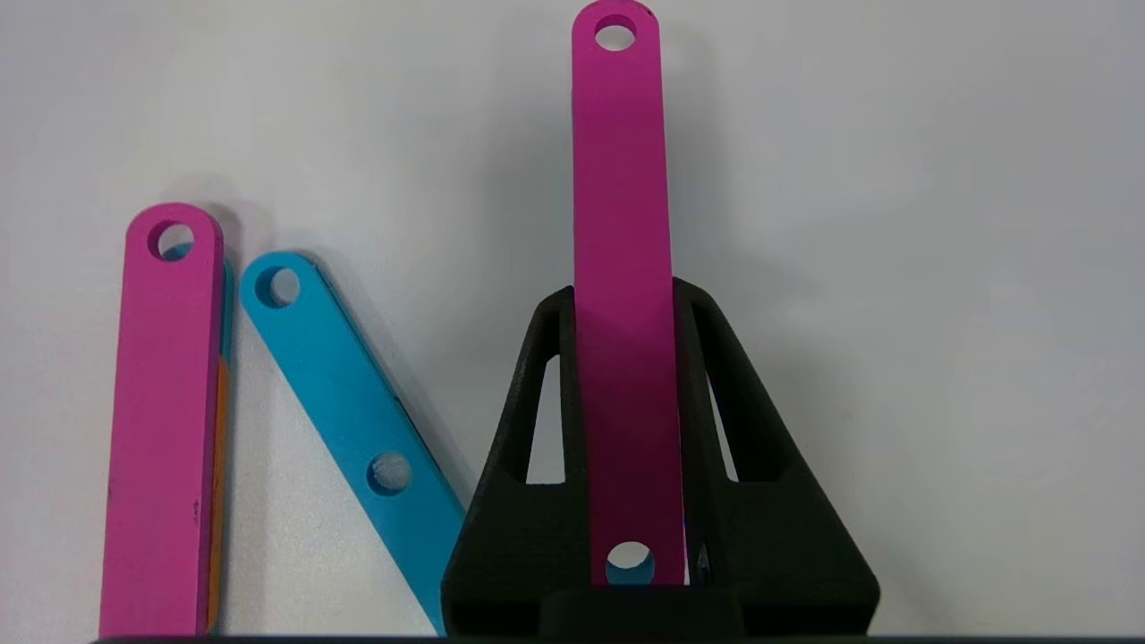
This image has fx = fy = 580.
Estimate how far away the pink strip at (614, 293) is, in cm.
12.4
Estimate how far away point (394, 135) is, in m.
0.147
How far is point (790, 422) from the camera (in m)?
0.147
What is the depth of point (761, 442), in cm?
9.5
